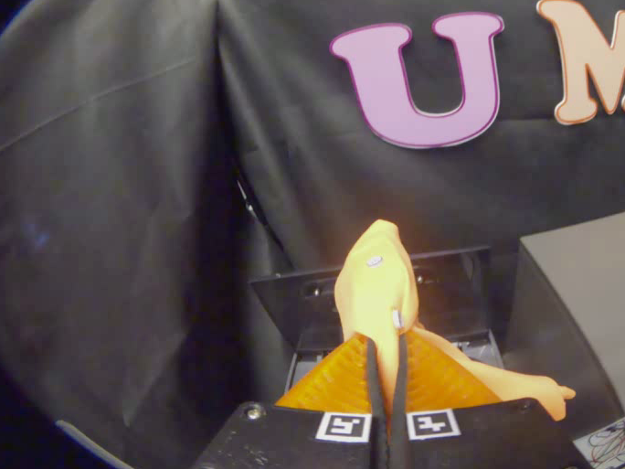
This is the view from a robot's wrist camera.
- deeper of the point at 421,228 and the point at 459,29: The point at 421,228
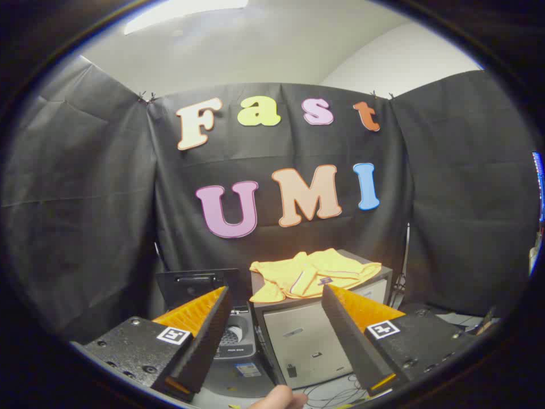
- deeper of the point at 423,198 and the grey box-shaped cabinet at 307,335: The point at 423,198
